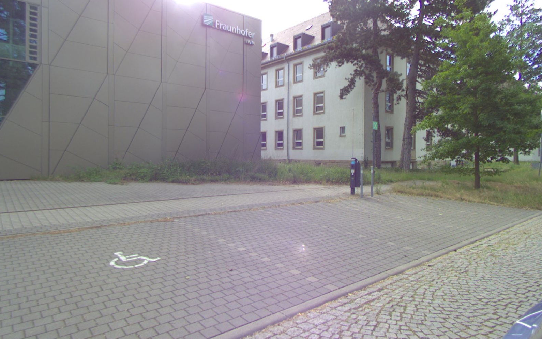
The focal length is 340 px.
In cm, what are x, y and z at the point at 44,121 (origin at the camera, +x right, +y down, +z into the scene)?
(-996, -202, 1434)

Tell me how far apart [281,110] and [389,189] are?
30.7 metres

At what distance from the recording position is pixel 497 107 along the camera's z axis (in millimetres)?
14271

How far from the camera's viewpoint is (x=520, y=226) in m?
8.09

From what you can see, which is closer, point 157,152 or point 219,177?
point 219,177

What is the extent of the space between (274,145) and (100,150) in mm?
24887

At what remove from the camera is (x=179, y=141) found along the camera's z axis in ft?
61.0

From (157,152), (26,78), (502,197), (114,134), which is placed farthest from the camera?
(157,152)

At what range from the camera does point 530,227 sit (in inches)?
313

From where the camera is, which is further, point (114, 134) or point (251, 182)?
point (114, 134)

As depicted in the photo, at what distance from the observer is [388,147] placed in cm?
3260

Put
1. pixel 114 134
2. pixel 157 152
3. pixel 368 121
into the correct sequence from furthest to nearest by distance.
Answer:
1. pixel 368 121
2. pixel 157 152
3. pixel 114 134

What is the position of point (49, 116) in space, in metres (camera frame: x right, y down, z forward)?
(-9.83, -2.24, 14.51)

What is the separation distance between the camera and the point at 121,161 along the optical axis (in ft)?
54.2

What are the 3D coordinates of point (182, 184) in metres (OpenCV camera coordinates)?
(-3.65, 0.60, 13.81)

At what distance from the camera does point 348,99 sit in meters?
31.3

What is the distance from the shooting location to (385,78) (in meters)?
25.7

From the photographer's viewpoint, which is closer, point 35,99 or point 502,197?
point 502,197

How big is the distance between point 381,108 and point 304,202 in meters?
23.9

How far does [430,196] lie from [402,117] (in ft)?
76.4

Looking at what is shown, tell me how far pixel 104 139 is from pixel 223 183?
6411 millimetres

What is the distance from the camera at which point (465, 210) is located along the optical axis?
10.1m

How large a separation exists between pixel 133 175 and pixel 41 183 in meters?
3.52
